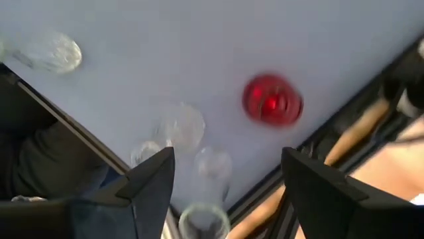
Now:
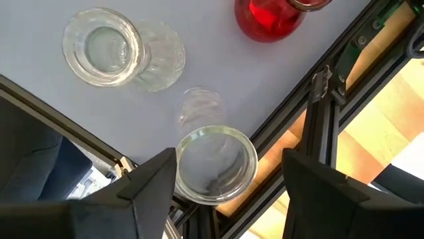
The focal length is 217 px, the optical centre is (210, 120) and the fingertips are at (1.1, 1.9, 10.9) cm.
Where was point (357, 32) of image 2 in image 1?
[338, 122]
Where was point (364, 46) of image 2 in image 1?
[343, 133]
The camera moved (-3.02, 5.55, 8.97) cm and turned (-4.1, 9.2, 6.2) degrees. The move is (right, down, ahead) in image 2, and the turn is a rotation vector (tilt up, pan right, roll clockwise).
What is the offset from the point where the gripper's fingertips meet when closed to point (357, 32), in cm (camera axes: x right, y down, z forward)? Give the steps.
Match in image 1: (338, 122)
Lens distortion: small
With the camera's turn undone = (338, 122) rotated by (4.1, -9.2, -6.2) degrees = (294, 96)
Shift in y = 96 - 32 = 64 px
Pixels from centre = 96 - 120 = -24 px
Depth = (focal length * move down - pixels from centre * move ahead) / shift = (217 * 5.55 - (-24) * 8.97) / 64 = (1204.35 - (-215.28)) / 64 = 1419.63 / 64 = 22.2 cm
Right of the camera ≈ 15.2 cm
Down from the camera ≈ -9.1 cm
From the fingertips = (right, down, depth) - fingertips = (15.2, -9.1, 22.2) - (1.1, 1.9, 10.9) = (14.1, -11.0, 11.3) cm
Would closing now pinch that exact spot? no
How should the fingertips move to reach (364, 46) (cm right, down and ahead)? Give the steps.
Match in image 1: (343, 133)
Lens distortion: small
With the camera's turn undone = (343, 133) rotated by (4.1, -9.2, -6.2) degrees = (299, 106)
Shift in x = 299 - 364 = -65 px
Pixels from centre = 299 - 210 = 89 px
Depth = (focal length * move right - pixels from centre * move ahead) / shift = (217 * (-3.02) - 89 * 8.97) / (-65) = (-655.34 - 798.33) / (-65) = -1453.67 / (-65) = 22.4 cm
Right of the camera ≈ 16.1 cm
Down from the camera ≈ -7.6 cm
From the fingertips = (right, down, depth) - fingertips = (16.1, -7.6, 22.4) - (1.1, 1.9, 10.9) = (15.0, -9.5, 11.5) cm
Would closing now pinch that exact spot? no
